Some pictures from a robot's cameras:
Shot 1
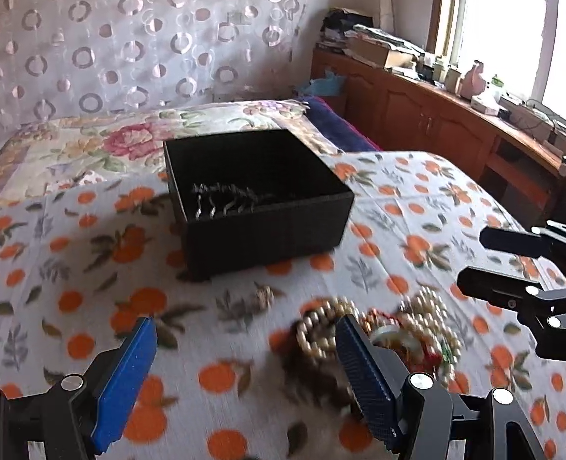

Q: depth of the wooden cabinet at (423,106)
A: about 1.38 m
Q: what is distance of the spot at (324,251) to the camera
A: about 0.26 m
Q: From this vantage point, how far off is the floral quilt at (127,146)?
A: about 0.95 m
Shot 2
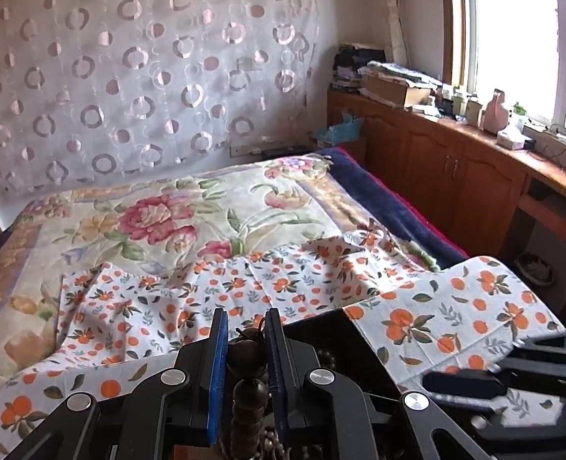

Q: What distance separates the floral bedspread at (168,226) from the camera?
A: about 0.94 m
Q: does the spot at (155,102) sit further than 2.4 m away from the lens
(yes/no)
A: no
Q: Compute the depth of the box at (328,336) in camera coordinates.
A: about 0.26 m
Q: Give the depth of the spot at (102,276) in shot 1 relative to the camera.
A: about 0.21 m
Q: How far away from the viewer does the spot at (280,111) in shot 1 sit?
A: about 1.32 m
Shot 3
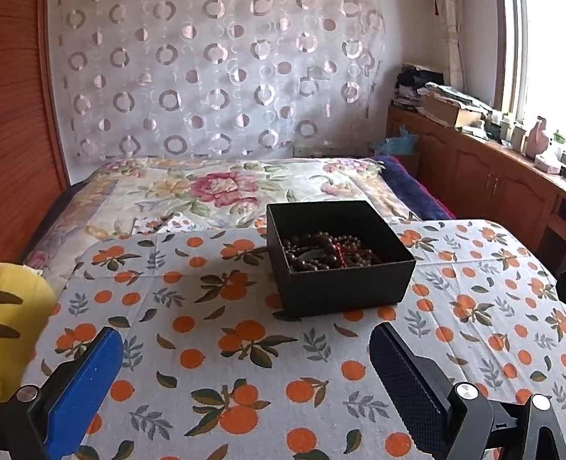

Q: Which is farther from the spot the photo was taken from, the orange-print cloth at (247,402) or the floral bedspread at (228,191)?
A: the floral bedspread
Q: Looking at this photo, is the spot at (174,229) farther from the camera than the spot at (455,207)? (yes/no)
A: no
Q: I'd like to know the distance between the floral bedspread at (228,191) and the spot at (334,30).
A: about 1.52 m
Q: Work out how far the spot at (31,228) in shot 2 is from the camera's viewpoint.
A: about 0.84 m
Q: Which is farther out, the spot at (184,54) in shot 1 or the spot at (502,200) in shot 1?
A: the spot at (184,54) in shot 1
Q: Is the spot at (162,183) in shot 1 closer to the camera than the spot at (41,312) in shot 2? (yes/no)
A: yes
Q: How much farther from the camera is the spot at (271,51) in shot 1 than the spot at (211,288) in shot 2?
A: 1.19 m
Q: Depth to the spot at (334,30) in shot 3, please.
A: about 1.80 m
